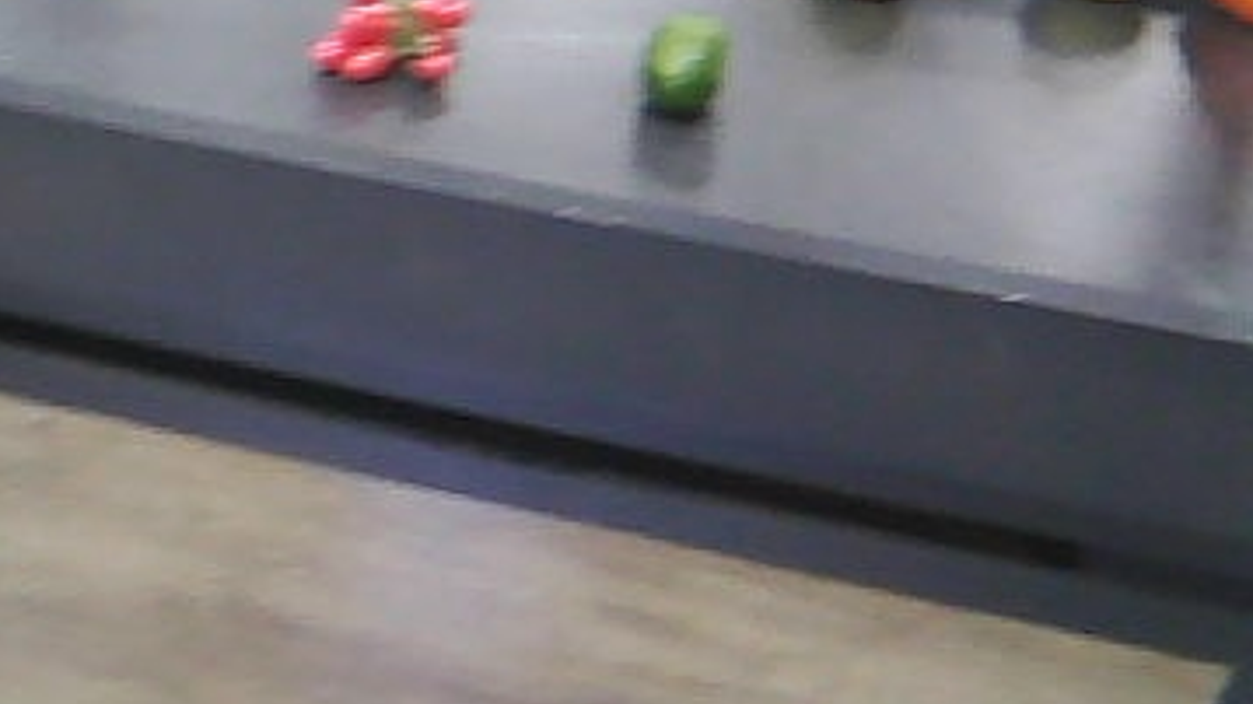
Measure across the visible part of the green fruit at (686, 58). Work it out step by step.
Real size: about 6.1 cm
Opposite edges: (674, 119), (695, 16)
Size in pixels = sqrt((695 - 674)^2 + (119 - 16)^2) = 105 px
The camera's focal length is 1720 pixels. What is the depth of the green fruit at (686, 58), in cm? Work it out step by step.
Depth = focal length * real size / size in pixels = 1720 * 6.1 / 105 = 99.9 cm
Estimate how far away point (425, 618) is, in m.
1.016
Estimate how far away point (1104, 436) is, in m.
0.767
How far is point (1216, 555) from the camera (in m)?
0.860
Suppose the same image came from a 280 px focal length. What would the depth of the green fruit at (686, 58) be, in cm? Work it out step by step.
Depth = focal length * real size / size in pixels = 280 * 6.1 / 105 = 16.3 cm
